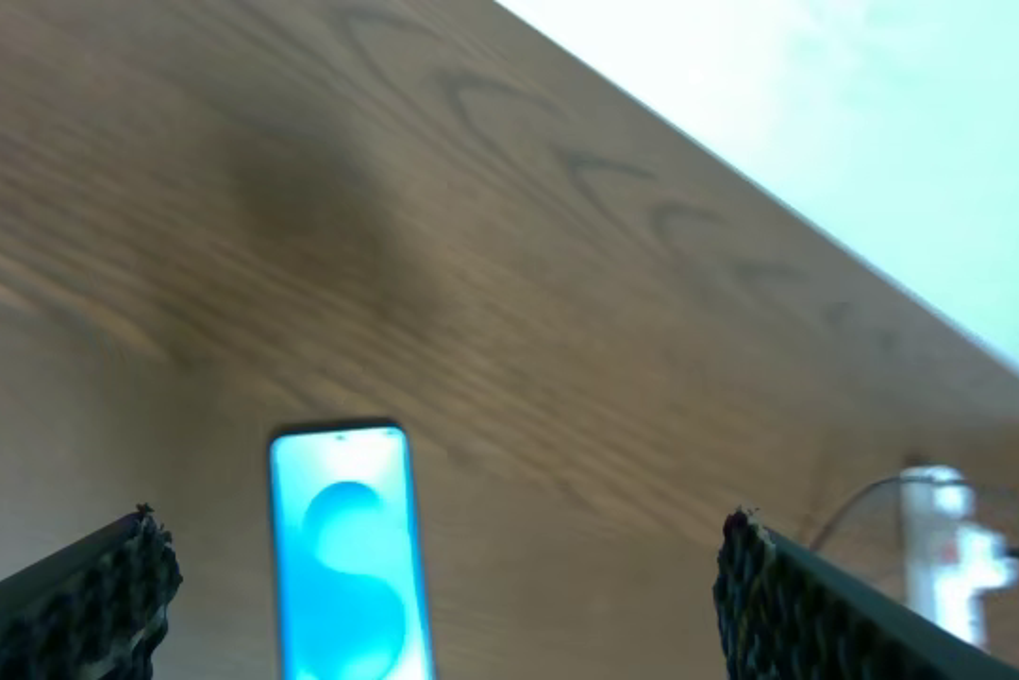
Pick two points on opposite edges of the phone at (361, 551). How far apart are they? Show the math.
Actual size ≈ 7.4 cm
Edges: (276, 557), (417, 548)
Apparent size = √((417 − 276)² + (557 − 548)²) = 141 px
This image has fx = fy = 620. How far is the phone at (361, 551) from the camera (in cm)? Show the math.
Depth = focal length × actual size ÷ apparent size = 620 × 7.4 ÷ 141 = 32.5 cm
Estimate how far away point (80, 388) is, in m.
0.28
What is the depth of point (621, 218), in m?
0.48
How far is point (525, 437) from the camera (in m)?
0.39
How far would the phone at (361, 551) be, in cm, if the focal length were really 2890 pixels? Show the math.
Depth = focal length × actual size ÷ apparent size = 2890 × 7.4 ÷ 141 = 151.7 cm
